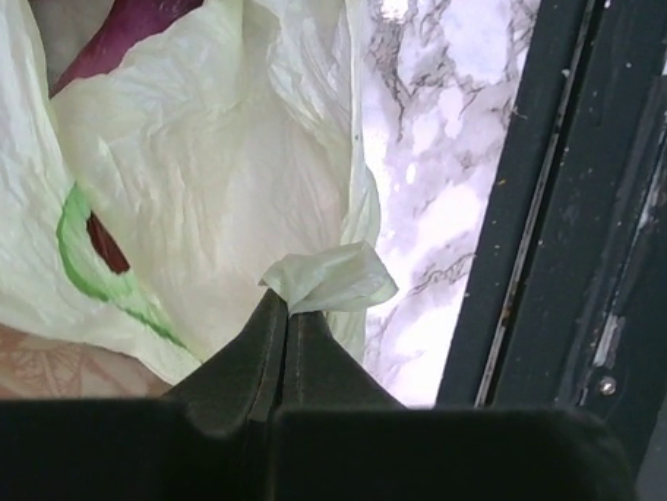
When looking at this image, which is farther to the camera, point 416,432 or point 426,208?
point 426,208

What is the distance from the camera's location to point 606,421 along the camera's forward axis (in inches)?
15.52

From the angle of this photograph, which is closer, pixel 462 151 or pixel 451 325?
pixel 462 151

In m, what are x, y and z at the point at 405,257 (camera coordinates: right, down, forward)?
(0.042, 0.004, 0.335)

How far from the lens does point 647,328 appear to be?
1.236ft

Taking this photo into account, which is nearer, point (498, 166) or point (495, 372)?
point (498, 166)

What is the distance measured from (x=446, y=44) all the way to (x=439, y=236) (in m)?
0.106

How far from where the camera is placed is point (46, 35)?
26.9cm

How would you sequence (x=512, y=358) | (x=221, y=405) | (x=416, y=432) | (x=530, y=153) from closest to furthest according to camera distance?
1. (x=416, y=432)
2. (x=221, y=405)
3. (x=530, y=153)
4. (x=512, y=358)

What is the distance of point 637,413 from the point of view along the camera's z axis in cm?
39.7

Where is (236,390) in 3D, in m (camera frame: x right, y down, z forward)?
(-0.014, 0.020, 0.082)

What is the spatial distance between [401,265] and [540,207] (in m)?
0.091

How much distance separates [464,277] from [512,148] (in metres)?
0.080

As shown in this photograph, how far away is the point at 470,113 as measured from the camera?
31.5 centimetres

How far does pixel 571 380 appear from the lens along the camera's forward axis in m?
0.381

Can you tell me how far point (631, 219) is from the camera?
35.3 cm

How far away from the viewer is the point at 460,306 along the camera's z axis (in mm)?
353

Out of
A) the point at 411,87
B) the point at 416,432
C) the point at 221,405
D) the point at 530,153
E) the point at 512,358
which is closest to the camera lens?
the point at 416,432

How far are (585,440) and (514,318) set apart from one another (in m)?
0.347

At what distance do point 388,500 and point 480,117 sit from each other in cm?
30.9

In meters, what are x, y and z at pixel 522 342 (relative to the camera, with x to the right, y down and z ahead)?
(0.120, 0.058, 0.369)

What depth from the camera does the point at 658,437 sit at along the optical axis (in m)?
0.408
